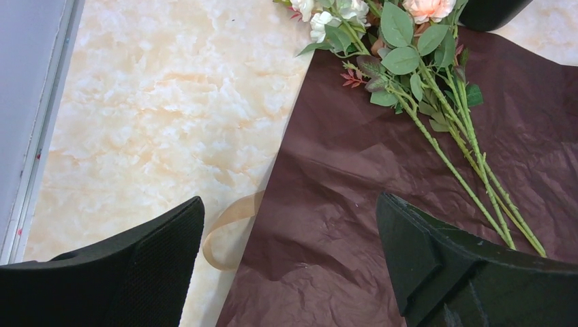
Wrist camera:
To center on the black vase at (488, 13), the arm must translate right.
To reach the long green flower stem at (412, 110), the hand has to go right.
The camera sees the black vase at (488, 13) at a depth of 39.5 centimeters.
